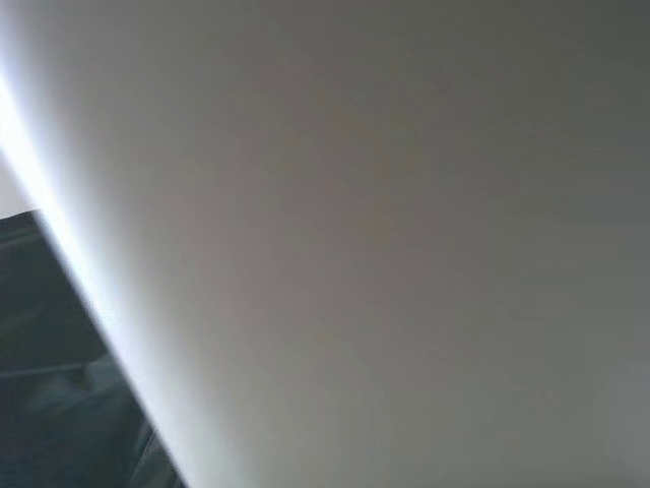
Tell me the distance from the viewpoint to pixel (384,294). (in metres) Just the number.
0.043

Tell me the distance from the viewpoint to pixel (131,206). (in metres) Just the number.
0.043

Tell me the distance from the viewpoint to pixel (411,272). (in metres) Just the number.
0.042

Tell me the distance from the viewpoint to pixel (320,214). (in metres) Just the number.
0.040

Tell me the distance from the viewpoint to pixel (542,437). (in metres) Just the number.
0.056

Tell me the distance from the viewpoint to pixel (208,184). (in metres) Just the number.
0.039

